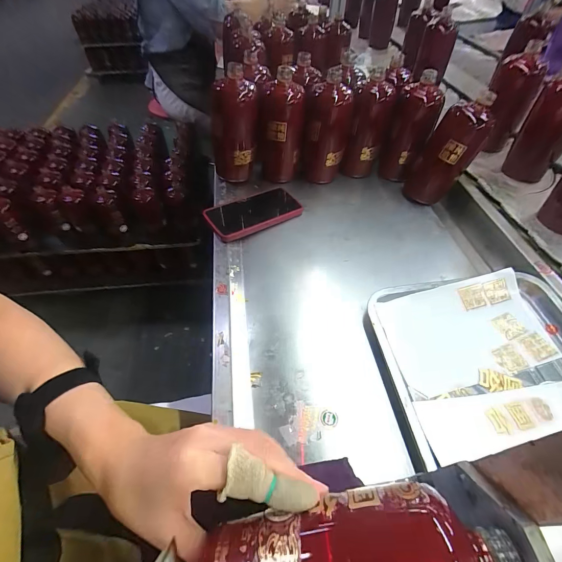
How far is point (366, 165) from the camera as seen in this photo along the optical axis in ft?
2.24

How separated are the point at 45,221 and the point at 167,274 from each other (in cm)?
42.6

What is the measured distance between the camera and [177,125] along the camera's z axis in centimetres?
144.7

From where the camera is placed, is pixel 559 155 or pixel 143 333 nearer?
pixel 559 155

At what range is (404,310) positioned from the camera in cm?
41.5

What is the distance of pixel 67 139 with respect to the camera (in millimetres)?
1207

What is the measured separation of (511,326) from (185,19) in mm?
1333

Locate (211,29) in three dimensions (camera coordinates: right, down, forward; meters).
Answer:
(-0.257, -0.928, 1.129)

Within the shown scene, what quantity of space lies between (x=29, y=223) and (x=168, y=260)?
17.58 inches

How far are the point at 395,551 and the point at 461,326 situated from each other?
0.30 meters

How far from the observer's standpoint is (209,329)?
3.901ft

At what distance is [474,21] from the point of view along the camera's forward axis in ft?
4.67

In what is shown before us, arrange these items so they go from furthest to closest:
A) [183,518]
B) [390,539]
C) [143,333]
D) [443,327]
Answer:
[143,333] → [443,327] → [183,518] → [390,539]

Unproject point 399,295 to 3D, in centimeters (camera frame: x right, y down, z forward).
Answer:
(16.6, 2.0, 42.9)

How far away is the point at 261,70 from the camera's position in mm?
583

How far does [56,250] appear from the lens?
1.05 metres

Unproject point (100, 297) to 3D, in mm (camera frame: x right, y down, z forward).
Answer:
(-723, 64, 1225)

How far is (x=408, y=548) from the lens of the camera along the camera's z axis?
0.18 meters

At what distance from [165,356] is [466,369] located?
3.385 feet

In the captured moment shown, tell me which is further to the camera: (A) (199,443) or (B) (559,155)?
(B) (559,155)

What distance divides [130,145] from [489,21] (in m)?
1.70

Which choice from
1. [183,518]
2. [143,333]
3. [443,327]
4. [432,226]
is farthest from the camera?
[143,333]

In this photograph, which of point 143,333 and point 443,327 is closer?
point 443,327
